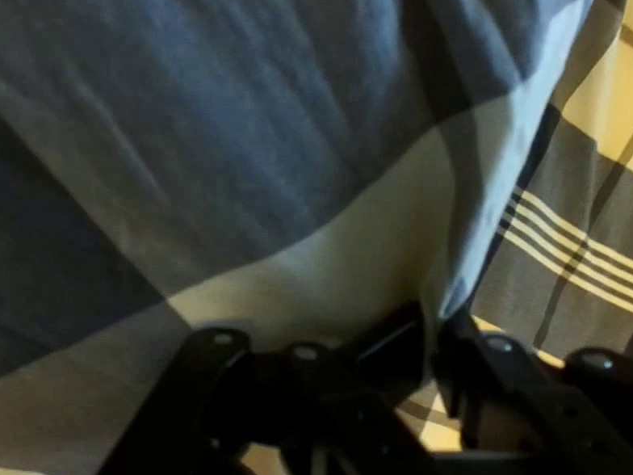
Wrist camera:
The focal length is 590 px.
Please verify whether the lens is less than 100cm from point (569, 95).
Yes
Please verify whether the lens is less than 40cm from point (607, 250).
No
Please verify whether the lens is less than 30cm from point (547, 186).
No
Please verify whether the lens is less than 100cm from point (577, 340).
Yes
Please verify whether the lens is less than 30cm from point (459, 329).
Yes
Please verify whether the lens is less than 20cm from point (617, 119).
No
What is the direct line distance between point (577, 340) and point (459, 329)?
39.2cm
Please tell me the depth of point (470, 325) as seen from the camera.
14.0cm
